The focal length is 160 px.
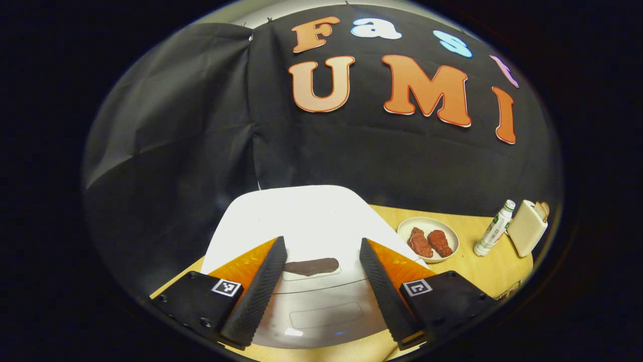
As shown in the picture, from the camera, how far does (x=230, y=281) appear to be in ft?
0.24

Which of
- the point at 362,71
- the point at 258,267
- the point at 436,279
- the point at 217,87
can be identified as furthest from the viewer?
the point at 217,87

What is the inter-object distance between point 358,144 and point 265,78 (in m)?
0.63

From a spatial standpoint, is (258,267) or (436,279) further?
(258,267)

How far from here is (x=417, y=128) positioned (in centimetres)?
47.4

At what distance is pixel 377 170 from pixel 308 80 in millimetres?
524

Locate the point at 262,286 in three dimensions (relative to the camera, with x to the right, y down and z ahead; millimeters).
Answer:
(-42, 84, 84)

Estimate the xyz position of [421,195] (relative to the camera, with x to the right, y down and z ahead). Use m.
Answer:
(0.395, 0.061, 0.556)

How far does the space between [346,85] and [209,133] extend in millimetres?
646

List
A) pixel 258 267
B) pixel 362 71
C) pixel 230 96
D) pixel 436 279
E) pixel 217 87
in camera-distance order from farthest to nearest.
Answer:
pixel 230 96
pixel 217 87
pixel 362 71
pixel 258 267
pixel 436 279

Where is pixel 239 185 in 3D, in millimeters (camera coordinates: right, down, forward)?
(-455, 24, 798)

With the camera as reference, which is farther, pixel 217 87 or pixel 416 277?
pixel 217 87

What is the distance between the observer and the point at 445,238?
0.31 meters

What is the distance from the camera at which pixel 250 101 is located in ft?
2.35

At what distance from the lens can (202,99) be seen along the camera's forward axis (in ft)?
1.60

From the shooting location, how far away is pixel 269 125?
742 mm

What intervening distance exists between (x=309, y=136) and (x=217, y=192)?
1.797ft

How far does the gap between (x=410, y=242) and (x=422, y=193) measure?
0.31 m

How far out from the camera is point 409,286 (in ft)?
0.21

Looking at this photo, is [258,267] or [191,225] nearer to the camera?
[258,267]

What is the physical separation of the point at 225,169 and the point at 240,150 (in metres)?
0.14

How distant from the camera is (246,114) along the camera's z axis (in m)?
0.75

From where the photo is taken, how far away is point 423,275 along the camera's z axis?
77 millimetres
